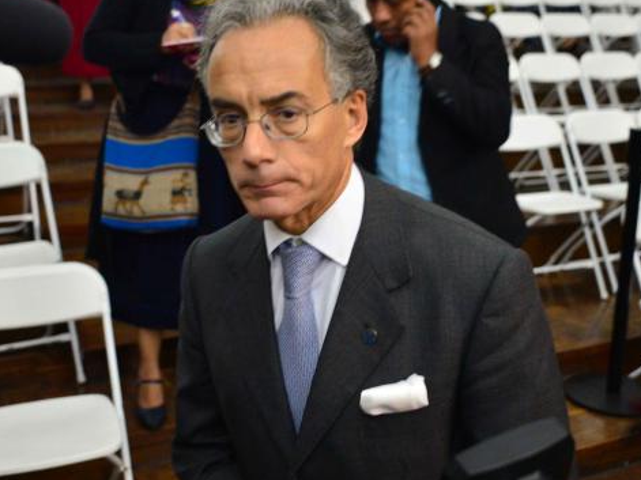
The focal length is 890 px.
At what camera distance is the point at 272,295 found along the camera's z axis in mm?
1375

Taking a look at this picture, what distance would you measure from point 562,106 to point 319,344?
4815mm

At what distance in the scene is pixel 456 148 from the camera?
245 cm

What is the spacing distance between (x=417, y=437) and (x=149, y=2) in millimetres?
1829

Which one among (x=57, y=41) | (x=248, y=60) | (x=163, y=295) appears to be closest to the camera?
(x=57, y=41)

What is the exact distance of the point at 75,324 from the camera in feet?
11.0

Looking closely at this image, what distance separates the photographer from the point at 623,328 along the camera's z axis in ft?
11.0

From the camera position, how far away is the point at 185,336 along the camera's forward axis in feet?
4.78

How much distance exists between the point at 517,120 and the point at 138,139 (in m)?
2.41

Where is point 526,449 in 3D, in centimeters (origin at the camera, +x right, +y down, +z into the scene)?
(16, 16, 69)

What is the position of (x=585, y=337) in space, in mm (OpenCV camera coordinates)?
(1143, 421, 3819)

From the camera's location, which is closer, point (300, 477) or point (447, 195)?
point (300, 477)

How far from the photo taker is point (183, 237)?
112 inches

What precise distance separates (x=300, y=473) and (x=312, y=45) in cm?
62

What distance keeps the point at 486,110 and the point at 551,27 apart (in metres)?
4.37

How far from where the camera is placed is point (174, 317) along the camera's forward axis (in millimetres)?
2905

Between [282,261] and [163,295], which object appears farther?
[163,295]

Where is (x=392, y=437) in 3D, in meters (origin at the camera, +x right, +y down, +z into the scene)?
(0.10, 0.28, 1.27)

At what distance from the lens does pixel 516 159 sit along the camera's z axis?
548 centimetres

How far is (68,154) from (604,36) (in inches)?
179

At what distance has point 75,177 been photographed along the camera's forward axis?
14.2 feet

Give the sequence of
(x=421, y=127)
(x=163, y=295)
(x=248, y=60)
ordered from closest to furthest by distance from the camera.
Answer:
(x=248, y=60)
(x=421, y=127)
(x=163, y=295)

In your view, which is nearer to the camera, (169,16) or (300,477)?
(300,477)
